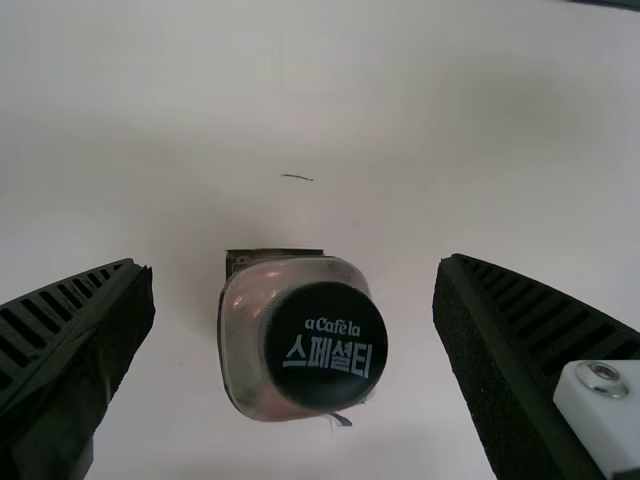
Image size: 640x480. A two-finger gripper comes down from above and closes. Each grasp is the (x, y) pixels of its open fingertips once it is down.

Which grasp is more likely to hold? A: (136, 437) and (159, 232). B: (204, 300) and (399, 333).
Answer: B

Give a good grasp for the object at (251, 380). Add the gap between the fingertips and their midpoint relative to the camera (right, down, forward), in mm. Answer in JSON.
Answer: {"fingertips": [[294, 234], [308, 440]], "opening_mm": 74, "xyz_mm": [-7, 37, 144]}

